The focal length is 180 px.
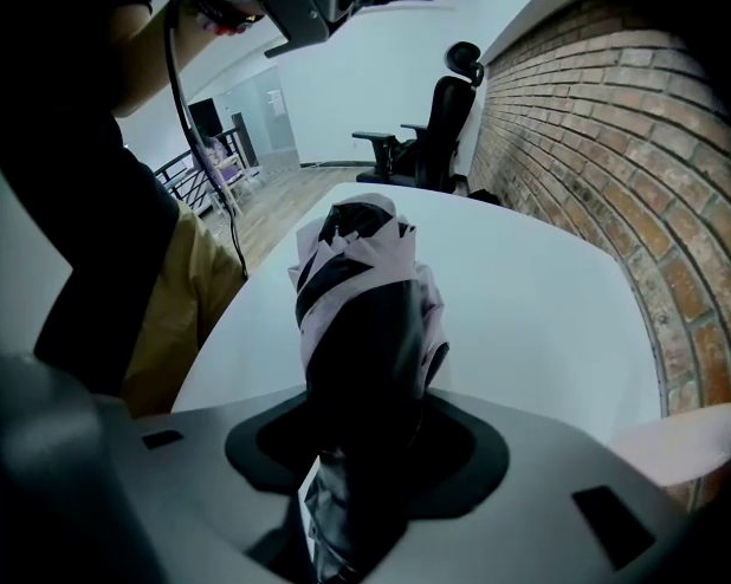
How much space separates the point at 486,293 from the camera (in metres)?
0.162

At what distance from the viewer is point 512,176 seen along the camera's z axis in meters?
0.706

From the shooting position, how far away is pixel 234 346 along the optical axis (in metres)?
0.144

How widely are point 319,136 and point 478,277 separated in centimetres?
278.0

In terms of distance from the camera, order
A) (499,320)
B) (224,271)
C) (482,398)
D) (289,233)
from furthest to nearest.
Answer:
(224,271), (289,233), (499,320), (482,398)

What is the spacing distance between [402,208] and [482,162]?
1.703 meters

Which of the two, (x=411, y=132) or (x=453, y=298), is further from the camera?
(x=411, y=132)

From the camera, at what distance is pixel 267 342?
146mm

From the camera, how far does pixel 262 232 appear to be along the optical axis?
1.523m

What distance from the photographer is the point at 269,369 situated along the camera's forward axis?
132 millimetres

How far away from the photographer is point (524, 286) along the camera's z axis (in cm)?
16.4

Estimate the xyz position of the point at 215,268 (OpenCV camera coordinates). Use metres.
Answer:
(-0.249, -0.039, 0.246)

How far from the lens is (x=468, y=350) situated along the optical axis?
0.132 m

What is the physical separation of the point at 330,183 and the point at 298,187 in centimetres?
40.9

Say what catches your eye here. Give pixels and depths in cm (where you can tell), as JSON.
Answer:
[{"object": "umbrella", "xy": [364, 323], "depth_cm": 6.2}, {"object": "white worktop", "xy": [542, 299]}]

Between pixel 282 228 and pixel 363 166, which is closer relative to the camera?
pixel 282 228

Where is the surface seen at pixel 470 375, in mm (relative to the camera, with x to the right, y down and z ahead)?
(82, 65, 120)

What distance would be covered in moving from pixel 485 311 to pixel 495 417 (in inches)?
3.70
